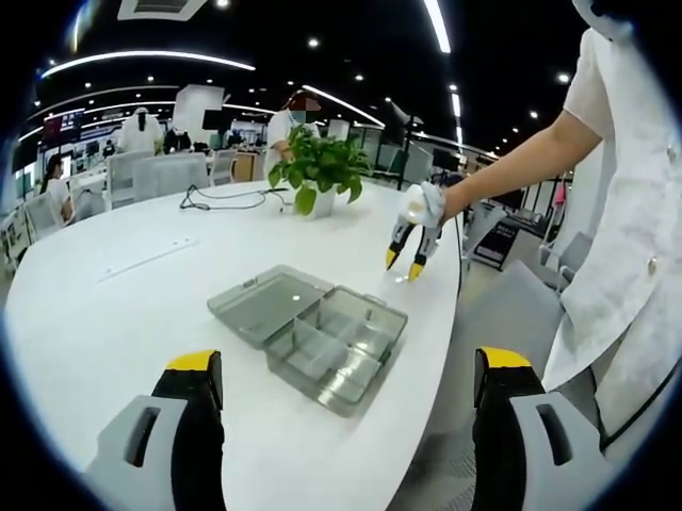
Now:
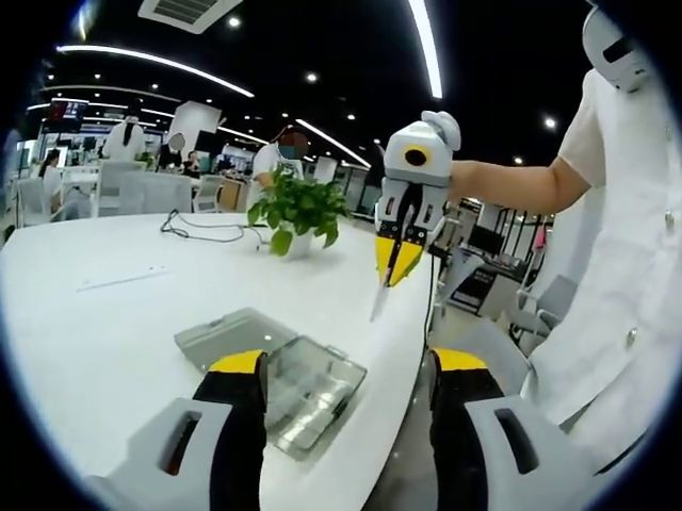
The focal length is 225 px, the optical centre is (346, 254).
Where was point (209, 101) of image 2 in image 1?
[210, 81]
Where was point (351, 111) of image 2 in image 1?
[358, 71]
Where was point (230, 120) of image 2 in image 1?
[235, 96]
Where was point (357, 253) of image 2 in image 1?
[381, 206]
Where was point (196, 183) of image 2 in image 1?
[209, 160]
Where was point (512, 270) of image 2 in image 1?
[533, 226]
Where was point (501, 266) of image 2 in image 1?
[522, 221]
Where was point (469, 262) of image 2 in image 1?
[490, 216]
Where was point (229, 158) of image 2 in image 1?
[239, 132]
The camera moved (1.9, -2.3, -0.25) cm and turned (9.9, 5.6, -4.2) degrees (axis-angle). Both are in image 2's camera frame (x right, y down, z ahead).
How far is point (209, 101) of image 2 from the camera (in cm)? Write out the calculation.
In image 1: (210, 81)
Lens distortion: too large to triangulate
Depth by eye ≈ 364.9 cm
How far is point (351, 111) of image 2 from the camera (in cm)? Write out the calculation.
In image 1: (358, 71)
Lens distortion: too large to triangulate
Depth by eye ≈ 391.9 cm
